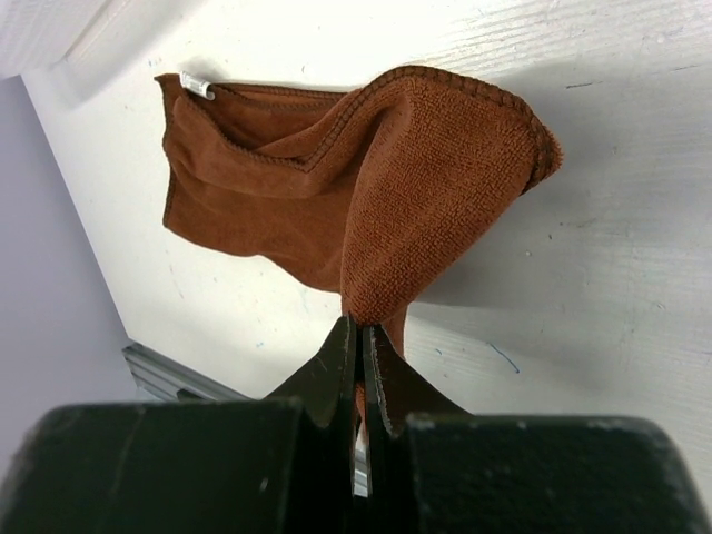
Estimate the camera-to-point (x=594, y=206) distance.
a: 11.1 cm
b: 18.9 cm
b: 18.9 cm
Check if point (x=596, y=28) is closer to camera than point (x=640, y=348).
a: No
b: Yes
b: Yes
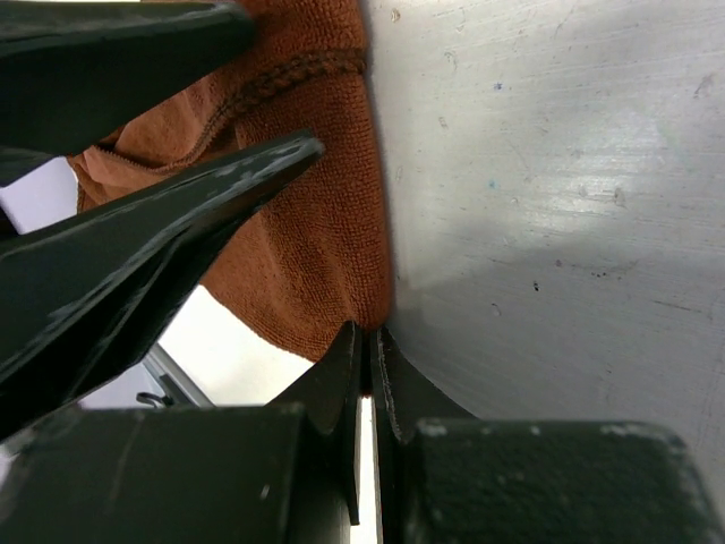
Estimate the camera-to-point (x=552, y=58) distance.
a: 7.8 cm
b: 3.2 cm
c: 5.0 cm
a: 7.8 cm
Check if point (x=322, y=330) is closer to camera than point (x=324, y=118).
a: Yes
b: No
b: No
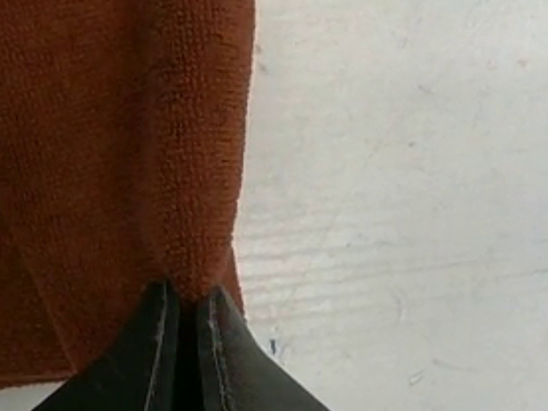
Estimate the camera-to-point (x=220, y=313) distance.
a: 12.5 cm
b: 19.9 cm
a: 12.5 cm
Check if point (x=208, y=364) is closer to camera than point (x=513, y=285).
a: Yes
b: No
a: Yes
